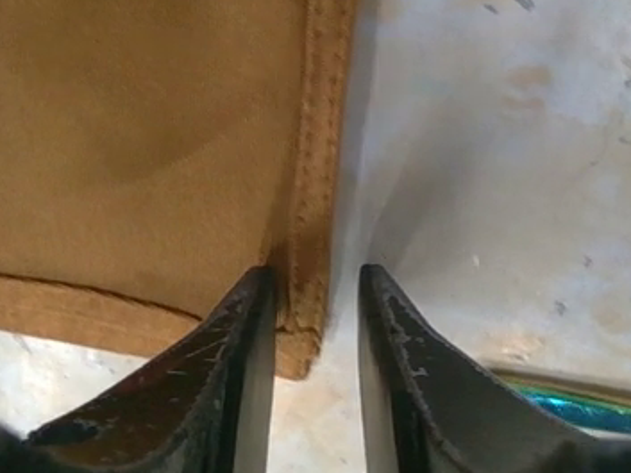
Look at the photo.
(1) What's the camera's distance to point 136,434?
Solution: 7.3 centimetres
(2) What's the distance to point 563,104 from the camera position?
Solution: 12.2 centimetres
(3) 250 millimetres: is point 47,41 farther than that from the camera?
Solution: Nope
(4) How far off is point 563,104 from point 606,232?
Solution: 2.7 centimetres
